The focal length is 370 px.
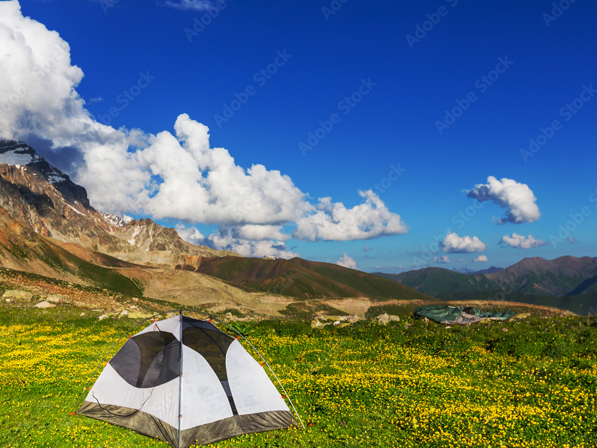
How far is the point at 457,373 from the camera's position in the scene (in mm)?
18105

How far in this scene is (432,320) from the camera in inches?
1182

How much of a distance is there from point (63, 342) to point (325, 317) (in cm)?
2447

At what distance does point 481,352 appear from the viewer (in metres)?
21.2

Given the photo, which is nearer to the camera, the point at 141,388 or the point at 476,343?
the point at 141,388

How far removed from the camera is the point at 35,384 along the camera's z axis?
620 inches

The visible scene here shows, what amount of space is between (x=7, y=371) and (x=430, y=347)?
22617mm

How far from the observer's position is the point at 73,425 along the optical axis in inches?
482

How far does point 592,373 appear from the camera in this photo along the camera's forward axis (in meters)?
16.7

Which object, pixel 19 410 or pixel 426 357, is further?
pixel 426 357

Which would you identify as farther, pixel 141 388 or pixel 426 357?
pixel 426 357

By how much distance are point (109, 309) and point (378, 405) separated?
38.9 metres

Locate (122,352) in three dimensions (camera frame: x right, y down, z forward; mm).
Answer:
(-6637, 4841, 13786)

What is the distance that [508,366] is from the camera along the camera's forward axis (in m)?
18.6

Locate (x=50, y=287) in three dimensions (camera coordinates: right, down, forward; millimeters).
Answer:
(-40021, 10314, 58819)

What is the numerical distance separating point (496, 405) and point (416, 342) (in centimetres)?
992

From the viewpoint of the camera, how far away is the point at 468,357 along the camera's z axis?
20419 millimetres

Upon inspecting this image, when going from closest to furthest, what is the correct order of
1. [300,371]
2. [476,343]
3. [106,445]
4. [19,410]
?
1. [106,445]
2. [19,410]
3. [300,371]
4. [476,343]

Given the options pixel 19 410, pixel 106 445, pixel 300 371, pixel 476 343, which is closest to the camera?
pixel 106 445

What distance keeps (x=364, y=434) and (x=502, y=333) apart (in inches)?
647

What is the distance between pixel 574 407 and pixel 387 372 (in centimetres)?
752

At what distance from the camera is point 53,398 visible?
1446 cm

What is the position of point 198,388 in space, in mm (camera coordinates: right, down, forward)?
(-3369, 5524, 12343)
